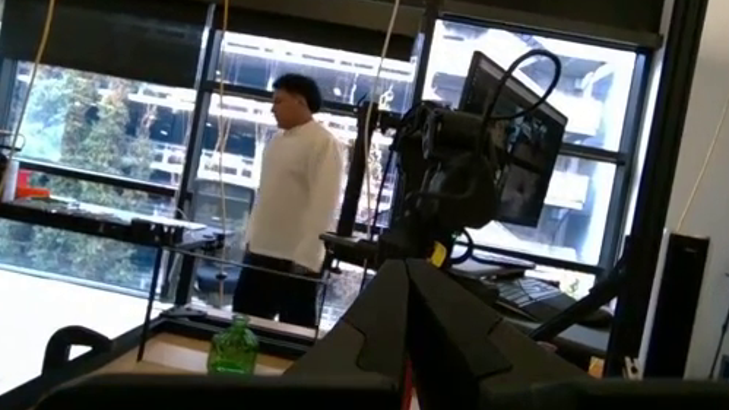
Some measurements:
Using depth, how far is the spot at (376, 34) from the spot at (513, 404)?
3.36 metres

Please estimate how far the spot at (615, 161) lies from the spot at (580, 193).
0.34 metres

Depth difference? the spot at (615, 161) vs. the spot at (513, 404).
3.35 metres

